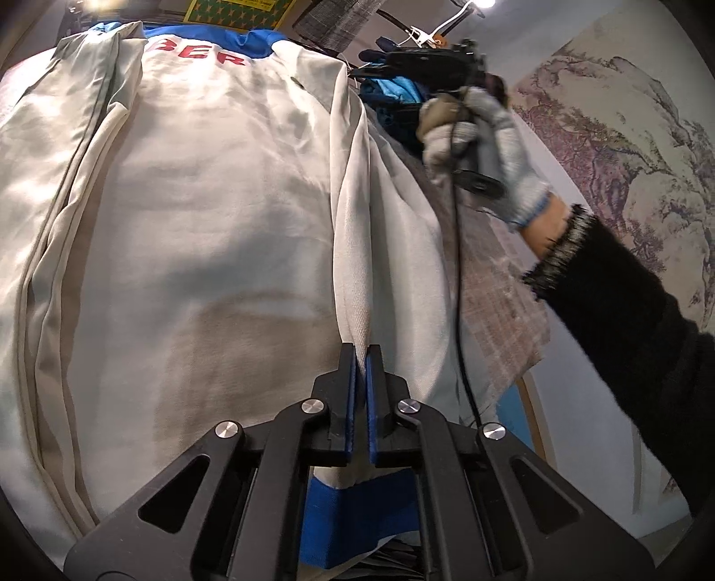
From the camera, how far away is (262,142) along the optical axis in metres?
0.208

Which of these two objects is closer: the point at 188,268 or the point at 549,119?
the point at 188,268

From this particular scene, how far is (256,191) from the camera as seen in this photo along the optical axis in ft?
0.581

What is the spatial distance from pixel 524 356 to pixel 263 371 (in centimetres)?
37.2

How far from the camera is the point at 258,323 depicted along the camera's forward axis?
5.59 inches

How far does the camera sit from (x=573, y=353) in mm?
870

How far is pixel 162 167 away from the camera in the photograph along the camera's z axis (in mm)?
142

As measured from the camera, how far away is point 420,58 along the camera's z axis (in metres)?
0.202

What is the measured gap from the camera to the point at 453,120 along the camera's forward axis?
0.681 ft

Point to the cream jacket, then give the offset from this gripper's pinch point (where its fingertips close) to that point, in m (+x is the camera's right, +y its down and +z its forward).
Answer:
[201, 233], offset (-0.093, -0.065, 0.012)

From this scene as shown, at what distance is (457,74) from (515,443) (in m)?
0.294

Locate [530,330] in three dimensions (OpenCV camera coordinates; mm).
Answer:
(298, 81, 412)

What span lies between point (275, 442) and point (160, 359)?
0.078 metres

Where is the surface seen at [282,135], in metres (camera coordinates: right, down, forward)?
(-0.075, -0.145, 0.233)

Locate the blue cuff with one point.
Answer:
(357, 513)

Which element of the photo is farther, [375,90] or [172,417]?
[375,90]

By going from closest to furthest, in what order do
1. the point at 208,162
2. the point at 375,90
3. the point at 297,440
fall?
the point at 297,440
the point at 208,162
the point at 375,90

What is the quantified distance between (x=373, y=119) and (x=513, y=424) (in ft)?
3.556

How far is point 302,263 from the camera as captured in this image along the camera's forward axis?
17.3 centimetres
